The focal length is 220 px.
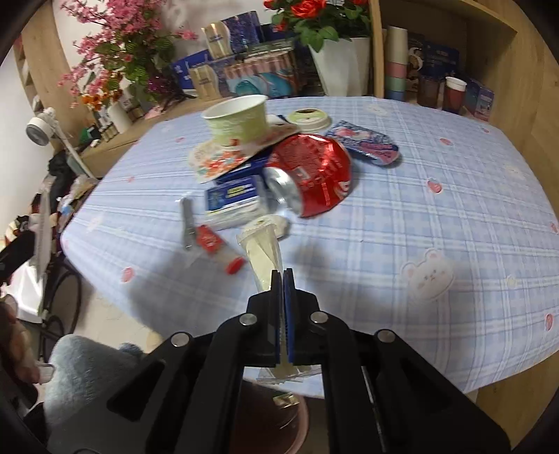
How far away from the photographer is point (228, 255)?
0.795ft

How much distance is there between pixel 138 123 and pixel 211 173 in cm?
109.9

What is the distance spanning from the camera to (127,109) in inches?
36.77

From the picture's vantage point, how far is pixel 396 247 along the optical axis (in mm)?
209

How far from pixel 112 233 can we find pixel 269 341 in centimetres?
40.7

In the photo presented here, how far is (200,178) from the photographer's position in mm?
281

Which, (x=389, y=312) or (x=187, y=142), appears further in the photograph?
(x=187, y=142)

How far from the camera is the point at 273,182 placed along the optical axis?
24.1 cm

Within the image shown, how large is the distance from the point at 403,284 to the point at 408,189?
13.8cm

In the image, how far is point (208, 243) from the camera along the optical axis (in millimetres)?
249

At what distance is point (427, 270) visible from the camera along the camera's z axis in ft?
0.605

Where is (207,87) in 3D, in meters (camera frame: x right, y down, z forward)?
(-0.298, -0.557, 0.719)

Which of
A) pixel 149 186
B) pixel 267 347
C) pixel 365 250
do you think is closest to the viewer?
pixel 267 347

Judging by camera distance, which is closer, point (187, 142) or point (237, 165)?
point (237, 165)

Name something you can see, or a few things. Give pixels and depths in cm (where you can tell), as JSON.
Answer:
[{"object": "clear plastic wrapper", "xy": [262, 250]}, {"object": "red-capped tube", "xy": [217, 246], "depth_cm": 24.5}, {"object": "yogurt lid", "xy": [309, 119], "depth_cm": 37.7}, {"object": "crushed red can", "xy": [314, 175], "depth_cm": 24.5}, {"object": "blue tissue pack", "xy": [233, 202], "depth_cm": 25.5}, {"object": "green yogurt cup", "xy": [239, 121], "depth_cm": 22.9}]

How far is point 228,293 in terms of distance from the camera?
0.215 meters

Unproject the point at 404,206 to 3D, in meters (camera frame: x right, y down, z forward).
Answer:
(0.158, -0.022, 0.239)

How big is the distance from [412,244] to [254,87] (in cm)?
57.4
